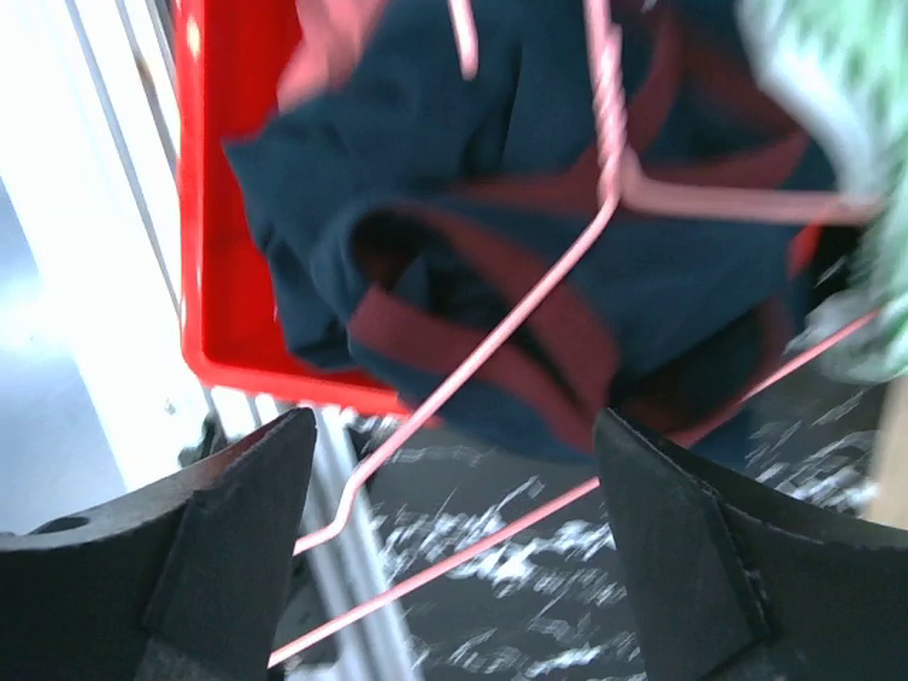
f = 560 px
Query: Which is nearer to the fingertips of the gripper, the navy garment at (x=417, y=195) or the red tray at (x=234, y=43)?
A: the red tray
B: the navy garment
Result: B
